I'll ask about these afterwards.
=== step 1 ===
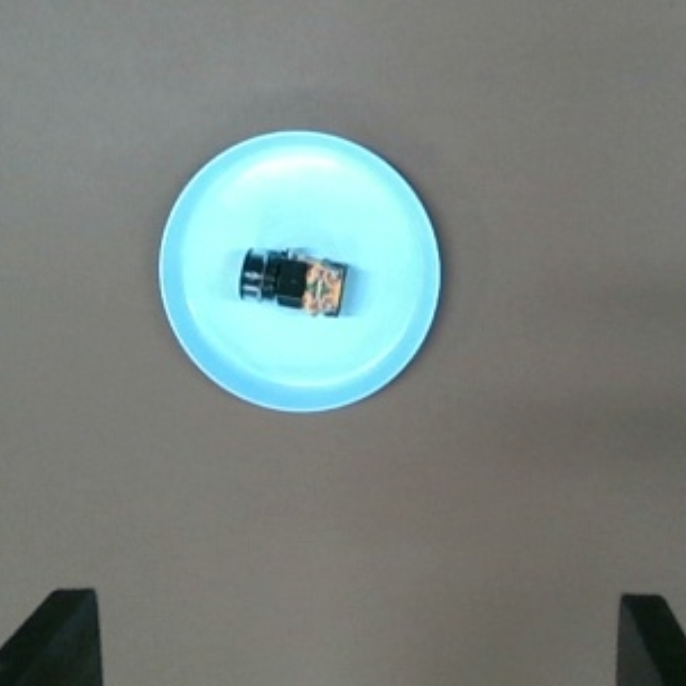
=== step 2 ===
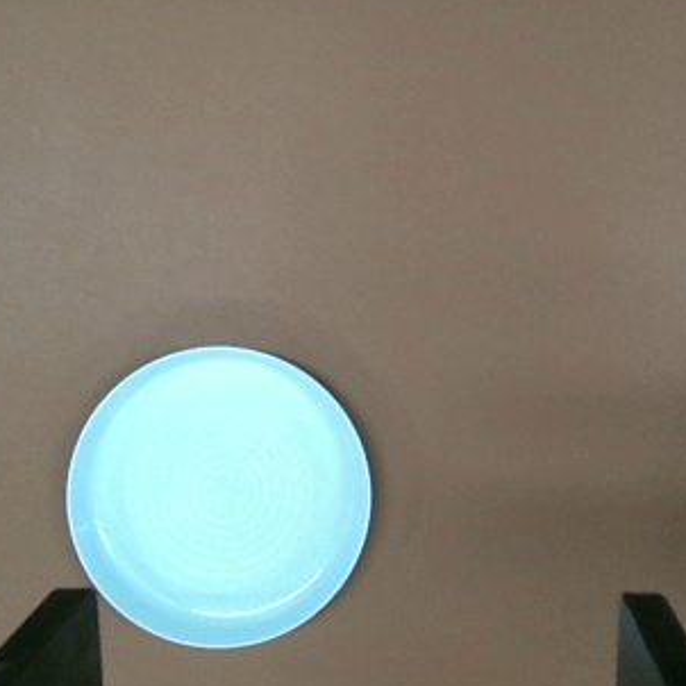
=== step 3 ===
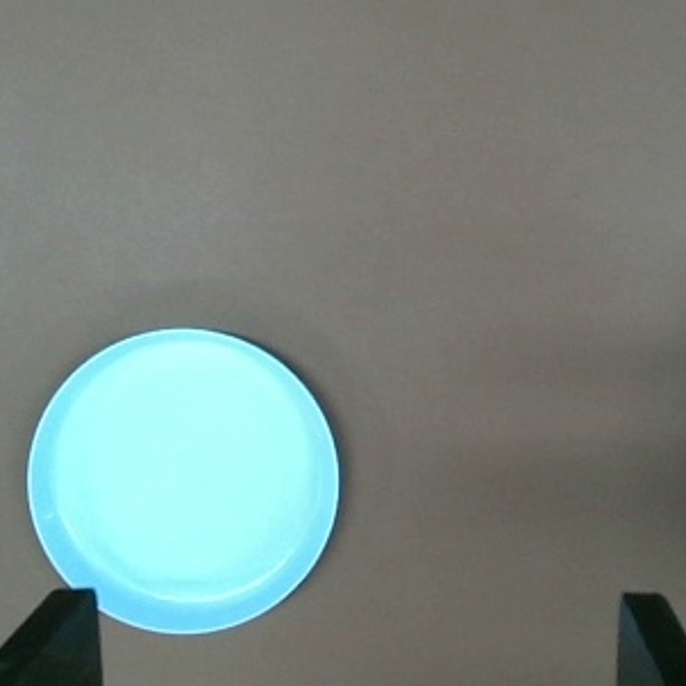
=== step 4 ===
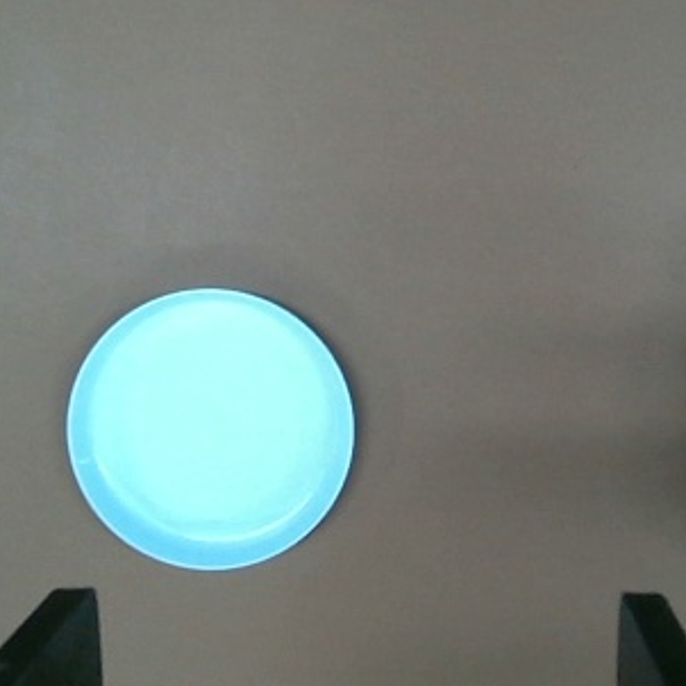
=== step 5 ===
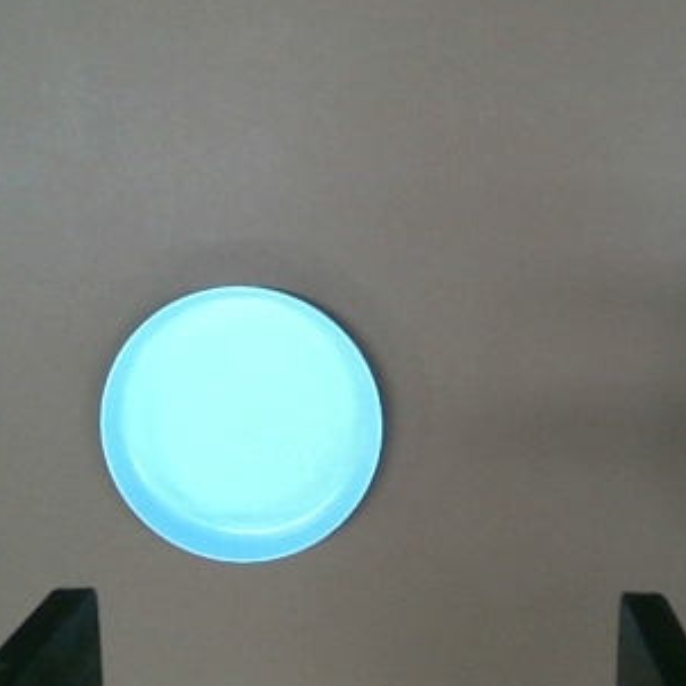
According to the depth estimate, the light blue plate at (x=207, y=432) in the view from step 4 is 58.8 cm from the camera.
